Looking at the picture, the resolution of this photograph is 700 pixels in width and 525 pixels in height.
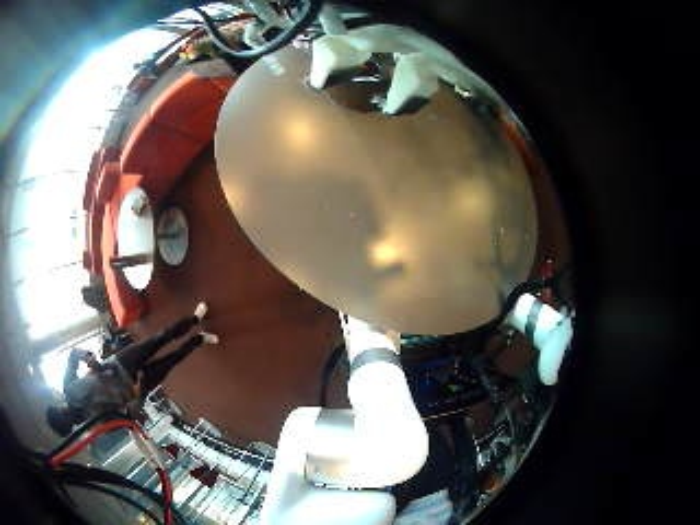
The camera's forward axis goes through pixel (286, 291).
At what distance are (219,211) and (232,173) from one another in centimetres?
106.6

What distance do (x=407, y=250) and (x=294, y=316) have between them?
101.6cm

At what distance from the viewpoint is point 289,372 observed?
1.363 m

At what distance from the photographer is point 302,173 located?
0.256 m

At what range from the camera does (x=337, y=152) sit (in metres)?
0.224

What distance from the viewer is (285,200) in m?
0.280

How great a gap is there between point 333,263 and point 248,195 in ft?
0.714

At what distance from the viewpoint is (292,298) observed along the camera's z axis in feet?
3.862

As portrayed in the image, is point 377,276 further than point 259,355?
No

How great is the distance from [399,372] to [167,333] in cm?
166.6

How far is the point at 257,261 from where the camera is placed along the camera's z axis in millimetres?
1194

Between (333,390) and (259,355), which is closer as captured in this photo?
(333,390)

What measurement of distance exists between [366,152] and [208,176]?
4.722ft

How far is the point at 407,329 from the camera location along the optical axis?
26.2 centimetres

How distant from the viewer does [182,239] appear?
1357 millimetres

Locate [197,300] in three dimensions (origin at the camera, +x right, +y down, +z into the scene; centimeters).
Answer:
(-86.5, 9.4, 152.1)

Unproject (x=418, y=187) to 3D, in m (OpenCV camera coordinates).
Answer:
(0.226, -0.176, 0.193)

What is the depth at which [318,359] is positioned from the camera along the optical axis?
1236 millimetres

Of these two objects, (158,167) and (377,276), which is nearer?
(377,276)

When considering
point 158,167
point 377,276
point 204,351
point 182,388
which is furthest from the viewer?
point 182,388

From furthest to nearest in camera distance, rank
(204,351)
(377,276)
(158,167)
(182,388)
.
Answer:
(182,388) → (204,351) → (158,167) → (377,276)

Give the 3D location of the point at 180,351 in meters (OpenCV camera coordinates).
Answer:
(-0.992, 0.572, 1.347)

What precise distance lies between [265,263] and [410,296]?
1.018 metres
